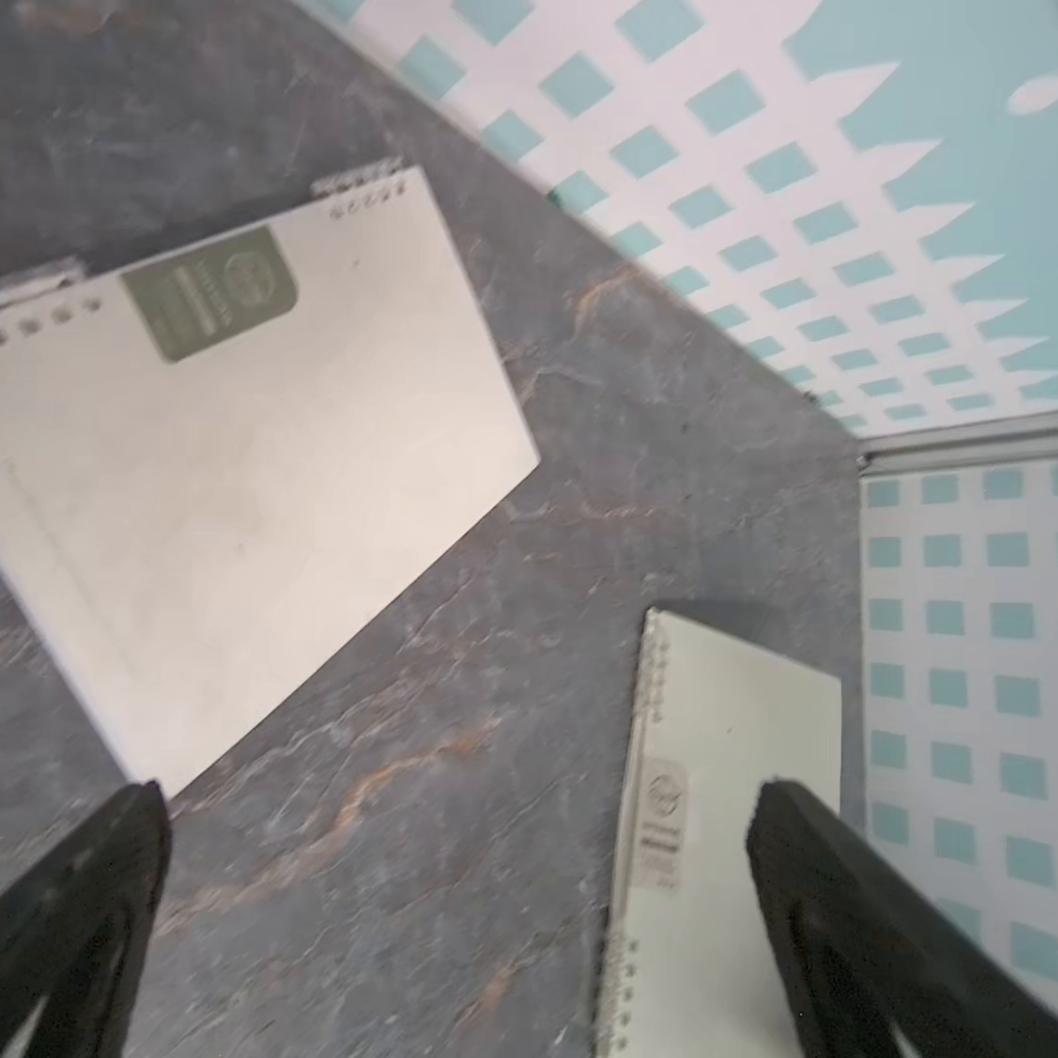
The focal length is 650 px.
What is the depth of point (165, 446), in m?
0.219
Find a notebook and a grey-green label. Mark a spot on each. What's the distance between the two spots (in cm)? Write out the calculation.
Notebook: pixel (217, 432), depth ≈ 23.0 cm
Grey-green label: pixel (223, 288), depth ≈ 24.3 cm
Offset across the image ≈ 5.1 cm
Depth offset = 24.3 − 23.0 = 1.3 cm
Total distance = √(offset across the image² + depth offset²) = √(5.1² + 1.3²) = 5.3 cm
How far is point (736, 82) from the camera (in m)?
0.326
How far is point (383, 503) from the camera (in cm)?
27.2
